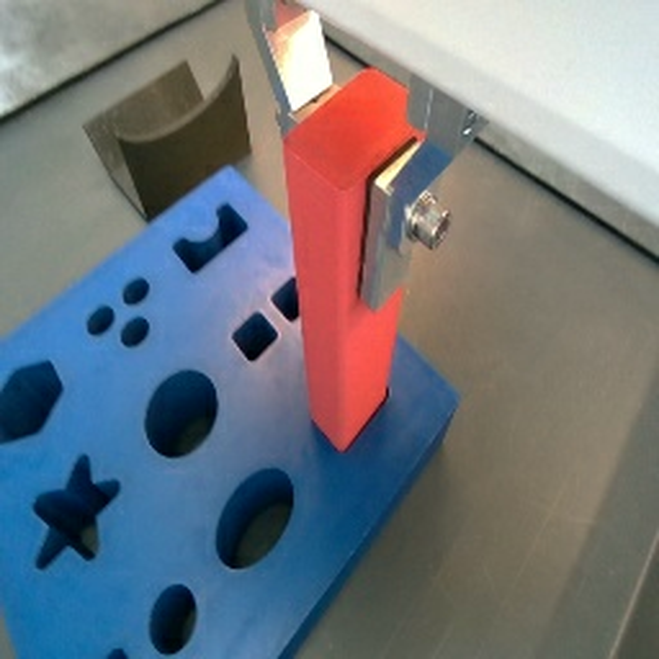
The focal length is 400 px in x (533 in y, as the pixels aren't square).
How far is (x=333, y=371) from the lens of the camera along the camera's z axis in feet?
0.589

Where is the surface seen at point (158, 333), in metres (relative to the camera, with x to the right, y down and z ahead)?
(-0.107, 0.001, 0.262)

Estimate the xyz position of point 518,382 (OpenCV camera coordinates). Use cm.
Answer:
(14.5, 2.8, 29.6)

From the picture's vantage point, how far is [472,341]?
0.313m

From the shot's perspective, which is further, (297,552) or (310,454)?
(310,454)

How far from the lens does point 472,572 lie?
0.242 metres

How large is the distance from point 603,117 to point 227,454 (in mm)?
205

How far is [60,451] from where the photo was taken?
9.00 inches

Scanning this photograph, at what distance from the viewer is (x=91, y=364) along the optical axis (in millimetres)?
254

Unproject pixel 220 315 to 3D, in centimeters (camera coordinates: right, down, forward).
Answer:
(-6.7, -0.8, 26.7)

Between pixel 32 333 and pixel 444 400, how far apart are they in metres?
0.268

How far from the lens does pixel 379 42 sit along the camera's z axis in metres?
0.081

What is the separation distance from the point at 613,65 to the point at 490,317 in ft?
0.907

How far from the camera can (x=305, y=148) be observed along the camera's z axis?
12.3 cm

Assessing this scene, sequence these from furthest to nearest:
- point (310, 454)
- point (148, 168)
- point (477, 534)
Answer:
point (148, 168) → point (477, 534) → point (310, 454)

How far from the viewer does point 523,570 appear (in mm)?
242

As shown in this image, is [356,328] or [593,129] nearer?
[593,129]

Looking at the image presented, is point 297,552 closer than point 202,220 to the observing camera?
Yes

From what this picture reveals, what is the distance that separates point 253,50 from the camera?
504 mm

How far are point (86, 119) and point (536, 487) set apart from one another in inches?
20.42

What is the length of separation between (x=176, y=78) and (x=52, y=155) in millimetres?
147

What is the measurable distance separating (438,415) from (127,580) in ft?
0.581

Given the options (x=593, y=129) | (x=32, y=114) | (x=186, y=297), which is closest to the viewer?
(x=593, y=129)
